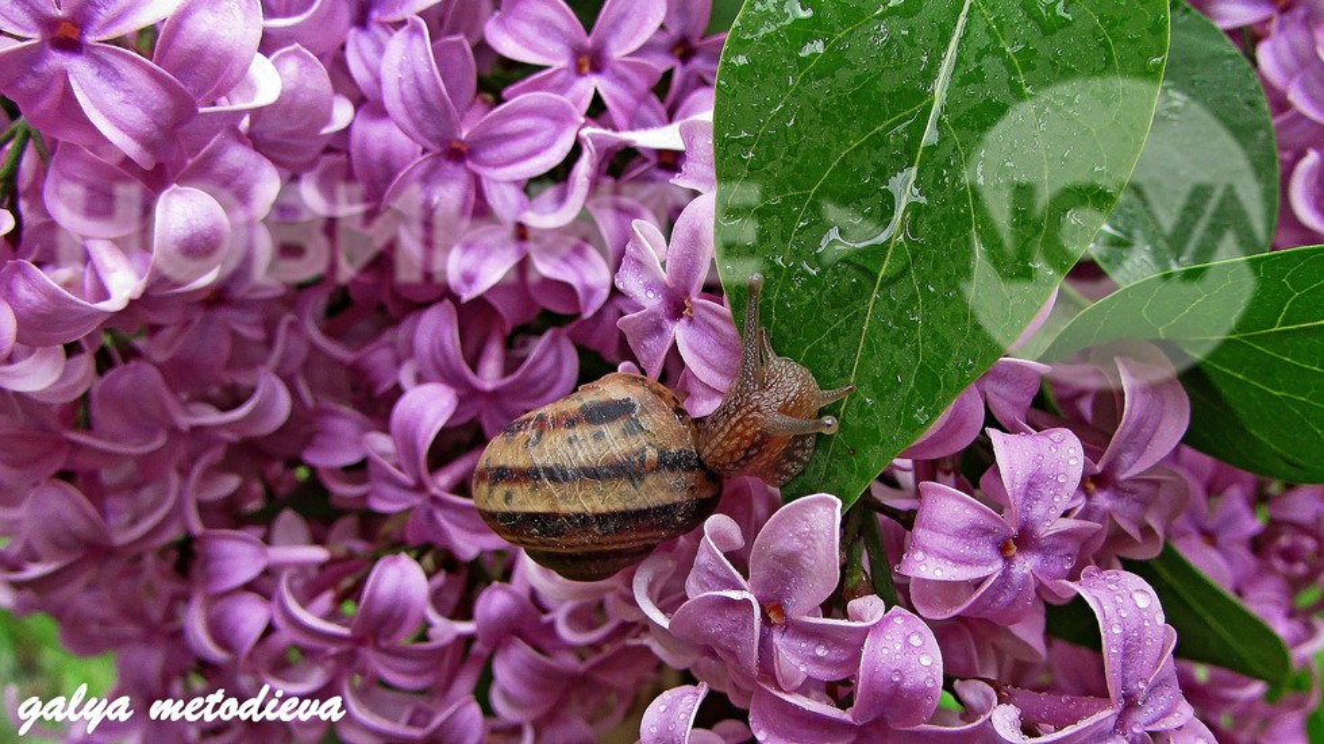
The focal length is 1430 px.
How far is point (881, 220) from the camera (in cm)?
14.2
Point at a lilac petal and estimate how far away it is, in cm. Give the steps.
Position in the image: (1127, 629)
Edges: (1109, 570), (1143, 693)
Apparent size = √((1143 - 1109)² + (693 - 570)²) = 128 px
True size ≈ 1.3 cm
Distance = focal length · true size / apparent size = 1430 · 1.3 / 128 = 14.5 cm
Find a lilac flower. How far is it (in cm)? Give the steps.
Position in the image: (768, 600)
Edges: (654, 616), (835, 583)
Apparent size = √((835 - 654)² + (616 - 583)²) = 184 px
True size ≈ 1.9 cm
Distance = focal length · true size / apparent size = 1430 · 1.9 / 184 = 14.8 cm
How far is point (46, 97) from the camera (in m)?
0.151
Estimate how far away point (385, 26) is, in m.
0.174
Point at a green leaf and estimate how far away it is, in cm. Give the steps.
Position in the image: (1190, 620)
Edges: (1050, 606), (1285, 644)
Apparent size = √((1285 - 1050)² + (644 - 606)²) = 238 px
True size ≈ 3.0 cm
Distance = focal length · true size / apparent size = 1430 · 3.0 / 238 = 18.0 cm
